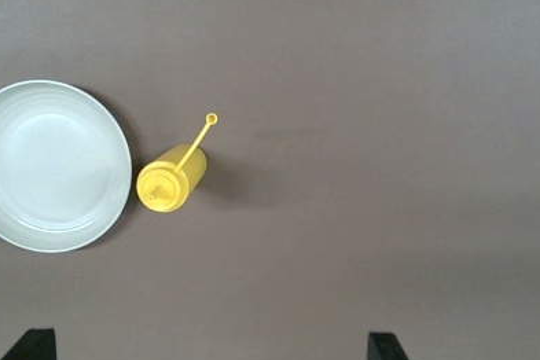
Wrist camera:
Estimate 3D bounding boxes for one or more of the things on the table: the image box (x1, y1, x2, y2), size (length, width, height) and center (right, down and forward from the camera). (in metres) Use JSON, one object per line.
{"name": "yellow condiment bottle", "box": [136, 113, 218, 213], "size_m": [0.096, 0.045, 0.149], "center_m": [-0.074, -0.024, 0.534]}

